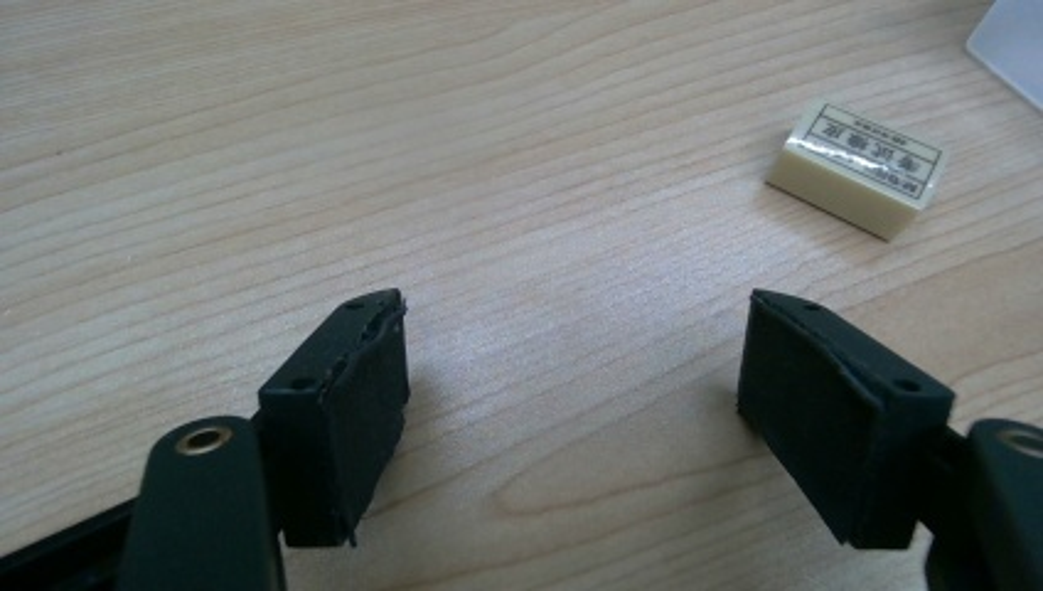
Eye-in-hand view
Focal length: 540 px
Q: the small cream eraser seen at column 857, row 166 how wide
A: 3.2 centimeters
